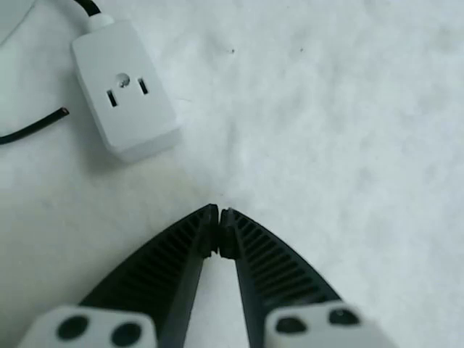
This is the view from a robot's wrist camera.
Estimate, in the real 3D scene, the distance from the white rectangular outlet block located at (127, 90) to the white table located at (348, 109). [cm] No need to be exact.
9 cm.
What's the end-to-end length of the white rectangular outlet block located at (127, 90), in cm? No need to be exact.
5 cm.
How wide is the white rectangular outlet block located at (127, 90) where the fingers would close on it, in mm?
28 mm.
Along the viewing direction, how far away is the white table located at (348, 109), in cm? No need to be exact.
15 cm.
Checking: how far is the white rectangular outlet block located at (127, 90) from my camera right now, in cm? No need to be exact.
13 cm.
